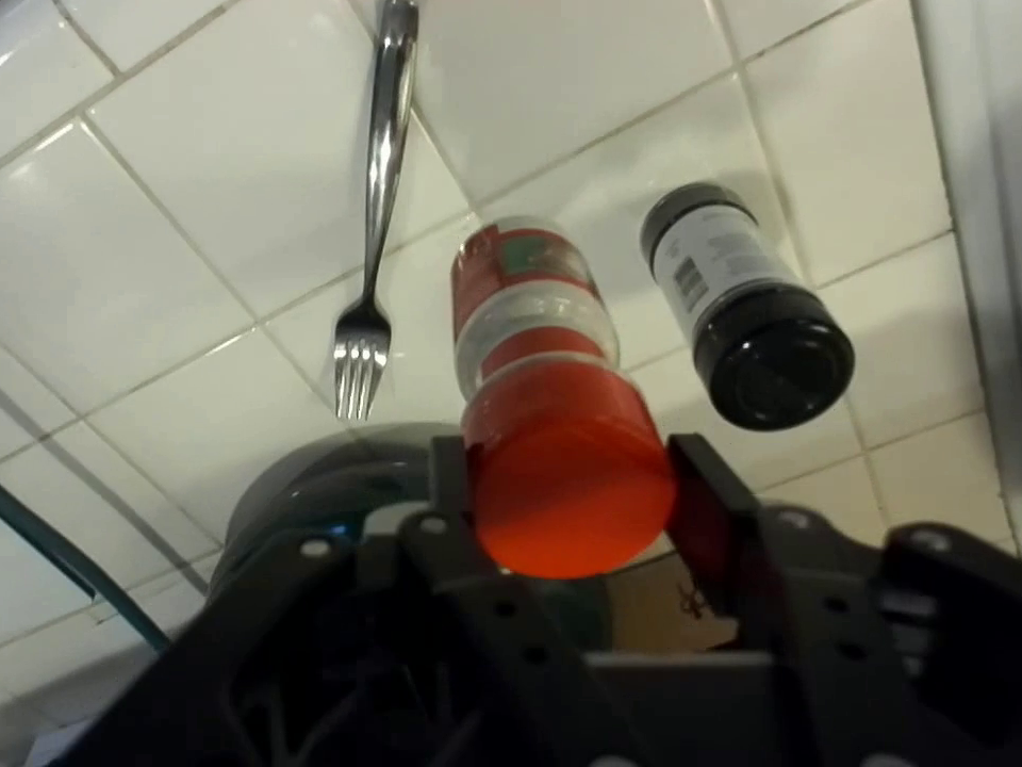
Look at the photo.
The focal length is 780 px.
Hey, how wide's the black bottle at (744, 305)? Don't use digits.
four centimetres
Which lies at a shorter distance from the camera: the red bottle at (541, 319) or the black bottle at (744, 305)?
the red bottle
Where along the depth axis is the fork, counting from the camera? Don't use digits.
thirty centimetres
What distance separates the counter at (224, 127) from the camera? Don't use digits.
thirty centimetres
